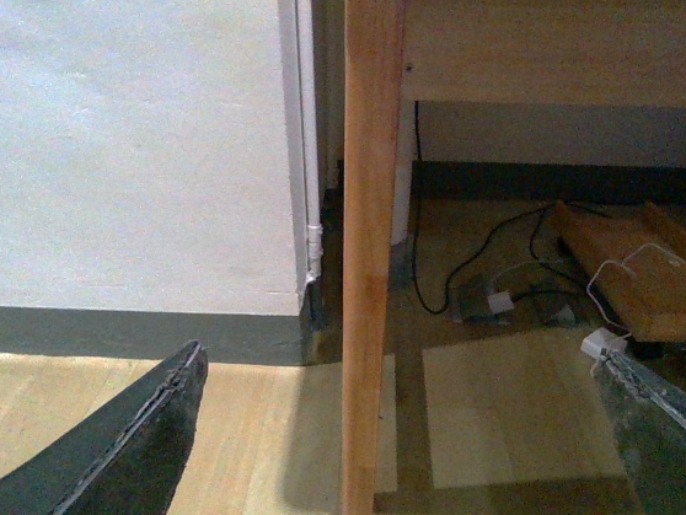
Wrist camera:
- the desk leg seen at (370,267) z distance from camera: 42.2 cm
- range the desk leg seen at (370,267) to the spot at (110,240): 50.8 cm
- true distance the spot at (652,253) to the spot at (434,373): 53.4 cm
- depth at the spot at (44,296): 82.0 cm
- the spot at (652,253) distance to camera: 99.0 cm
- the spot at (171,74) ↔ the spot at (523,269) distance: 89.0 cm
- the spot at (505,301) ↔ the spot at (44,296) distance: 86.5 cm
- the spot at (434,373) z-depth: 87.7 cm
